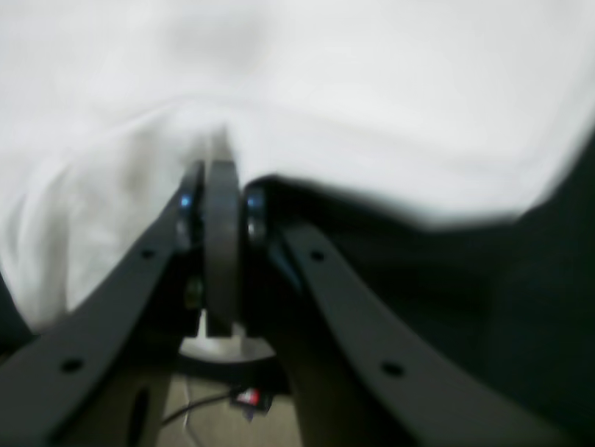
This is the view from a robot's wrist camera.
What depth would a depth sensor at the camera report for the spot at pixel (64, 138) (centimetres)?
=> 18.1
how far apart the spot at pixel (509, 37) and the spot at pixel (154, 18)
Report lengths in centimetres.
=> 13.4
The spot at pixel (450, 410) — depth (centimetres)?
=> 5.5
Depth of the spot at pixel (132, 38) from the viewer (centimetres)?
=> 16.8
For this image, determine the depth of the spot at pixel (318, 75). Report lengths in centimetres.
=> 15.4
Measure the straight-line distance from the spot at pixel (132, 38) to the spot at pixel (450, 410). Report lengths in centimetres.
=> 18.0
how about the spot at pixel (509, 37), is it farther than 26 cm from the camera
=> Nope
Estimate how far from the lens the spot at pixel (154, 18) is. Report lengths in centimetres.
=> 16.5
